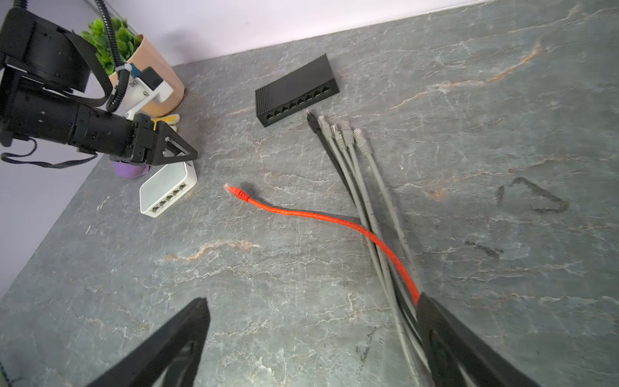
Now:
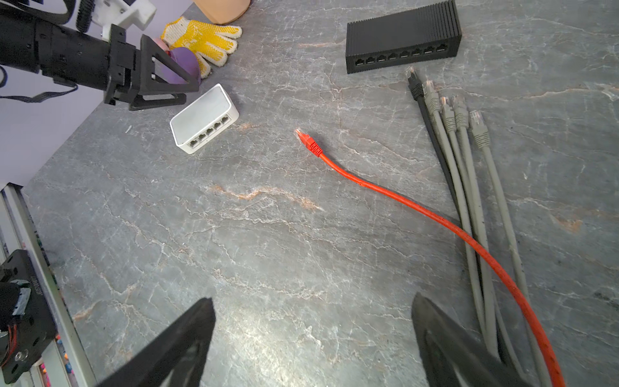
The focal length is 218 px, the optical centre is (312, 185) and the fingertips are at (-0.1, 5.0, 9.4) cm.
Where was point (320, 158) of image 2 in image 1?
[249, 203]
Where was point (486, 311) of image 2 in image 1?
[387, 287]
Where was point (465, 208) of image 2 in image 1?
[360, 207]
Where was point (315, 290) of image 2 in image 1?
[260, 321]
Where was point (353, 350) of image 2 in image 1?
[298, 365]
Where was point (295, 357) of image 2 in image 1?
out of view
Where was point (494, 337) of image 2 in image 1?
[395, 306]
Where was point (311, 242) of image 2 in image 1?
[253, 278]
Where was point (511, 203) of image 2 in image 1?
[395, 191]
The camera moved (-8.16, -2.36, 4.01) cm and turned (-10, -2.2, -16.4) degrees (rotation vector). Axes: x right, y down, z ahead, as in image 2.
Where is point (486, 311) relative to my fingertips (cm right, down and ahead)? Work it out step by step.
In image 1: (387, 287)
Lens distortion: small
With the camera's turn undone = (387, 287) rotated by (10, 2.2, 16.4) degrees = (366, 262)
Disparity in x = 366 − 486 = -120 px
Pixels from centre = 366 − 312 = 54 px
Depth = (focal length × move right − pixels from centre × move ahead) ÷ disparity = (218 × (-8.16) − 54 × 4.01) ÷ (-120) = (-1778.88 − 216.54) ÷ (-120) = -1995.42 ÷ (-120) = 16.6 cm
Right of the camera ≈ 13.2 cm
Down from the camera ≈ 9.0 cm
Offset = (right, down, depth) − fingertips = (13.2, 9.0, 16.6) − (-0.1, 5.0, 9.4) = (13.3, 4.0, 7.2) cm
Is that point where the fingertips would close? no
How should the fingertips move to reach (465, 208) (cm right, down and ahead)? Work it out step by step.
In image 1: (360, 207)
Lens distortion: small
With the camera's turn undone = (360, 207) rotated by (10, 2.2, 16.4) degrees = (366, 183)
Disparity in x = 366 − 465 = -99 px
Pixels from centre = 366 − 312 = 54 px
Depth = (focal length × move right − pixels from centre × move ahead) ÷ disparity = (218 × (-8.16) − 54 × 4.01) ÷ (-99) = (-1778.88 − 216.54) ÷ (-99) = -1995.42 ÷ (-99) = 20.2 cm
Right of the camera ≈ 14.1 cm
Down from the camera ≈ 2.0 cm
Offset = (right, down, depth) − fingertips = (14.1, 2.0, 20.2) − (-0.1, 5.0, 9.4) = (14.2, -3.0, 10.8) cm
Is that point where the fingertips would close? no
